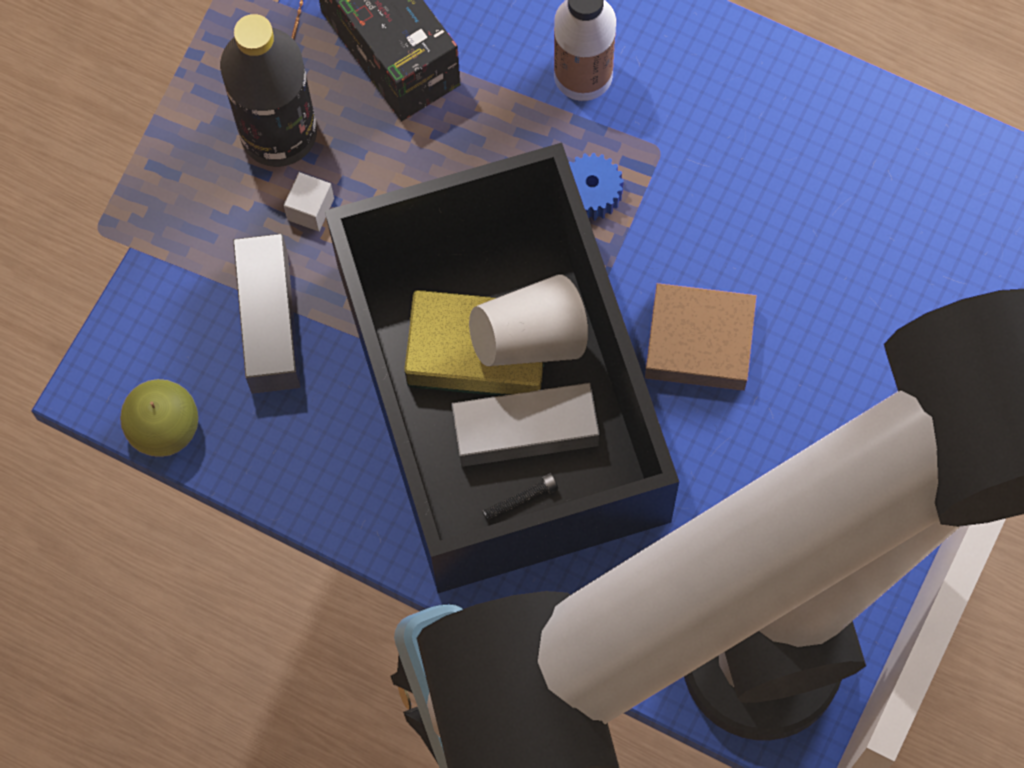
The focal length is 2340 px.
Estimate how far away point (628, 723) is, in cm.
272.6
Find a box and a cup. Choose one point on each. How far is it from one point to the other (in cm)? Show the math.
Box: at (700, 337), depth ≈ 193.6 cm
Cup: at (531, 325), depth ≈ 185.8 cm
Difference in the image plane ≈ 14.1 cm
Depth difference = 193.6 - 185.8 = 7.8 cm
Distance = √(difference in the image plane² + depth difference²) = √(14.1² + 7.8²) = 16.1 cm
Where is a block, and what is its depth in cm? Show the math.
Position in the image: (525, 424)
Edges: (456, 435), (595, 414)
Size in pixels = √((595 - 456)² + (435 - 414)²) = 141 px
Actual size ≈ 11.5 cm
Distance = focal length · actual size / size in pixels = 2340 · 11.5 / 141 = 190.9 cm
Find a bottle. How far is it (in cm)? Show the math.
Position in the image: (268, 93)
Edges: (228, 99), (307, 81)
Size in pixels = √((307 - 228)² + (99 - 81)²) = 81 px
Actual size ≈ 6.6 cm
Distance = focal length · actual size / size in pixels = 2340 · 6.6 / 81 = 190.7 cm
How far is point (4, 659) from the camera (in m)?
2.760
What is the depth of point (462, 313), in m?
1.930
